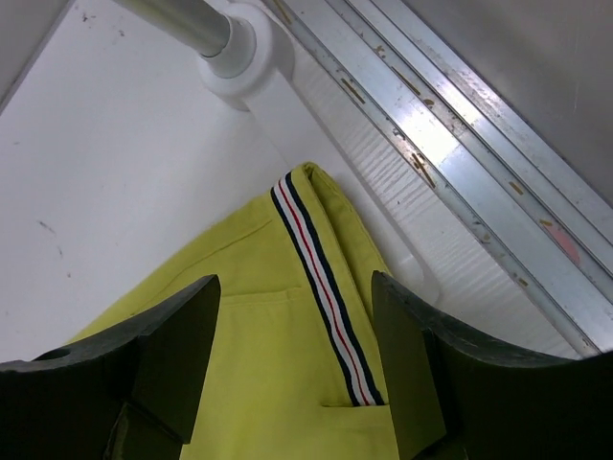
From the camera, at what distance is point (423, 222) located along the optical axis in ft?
0.69

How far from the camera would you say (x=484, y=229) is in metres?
0.21

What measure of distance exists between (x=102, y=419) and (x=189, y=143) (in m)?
0.23

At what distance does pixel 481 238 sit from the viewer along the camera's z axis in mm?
208

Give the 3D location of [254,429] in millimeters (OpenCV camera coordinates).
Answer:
(-33, 121, 232)

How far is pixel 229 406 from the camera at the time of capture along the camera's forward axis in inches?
9.45

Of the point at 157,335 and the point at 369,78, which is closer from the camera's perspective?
the point at 157,335

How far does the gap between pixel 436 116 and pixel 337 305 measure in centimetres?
12.2

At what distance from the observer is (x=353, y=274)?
191mm

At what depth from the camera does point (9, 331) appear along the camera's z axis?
0.35 metres

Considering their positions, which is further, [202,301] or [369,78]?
[369,78]

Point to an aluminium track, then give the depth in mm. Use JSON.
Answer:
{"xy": [460, 144], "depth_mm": 213}

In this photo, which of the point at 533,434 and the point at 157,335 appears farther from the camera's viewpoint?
the point at 157,335

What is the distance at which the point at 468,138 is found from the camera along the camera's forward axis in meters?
0.21

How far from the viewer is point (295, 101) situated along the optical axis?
0.22 meters

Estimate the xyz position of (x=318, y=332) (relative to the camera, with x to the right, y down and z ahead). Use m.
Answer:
(0.006, 0.056, 0.212)

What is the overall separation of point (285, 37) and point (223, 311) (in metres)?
0.17

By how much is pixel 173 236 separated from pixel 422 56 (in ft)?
0.67
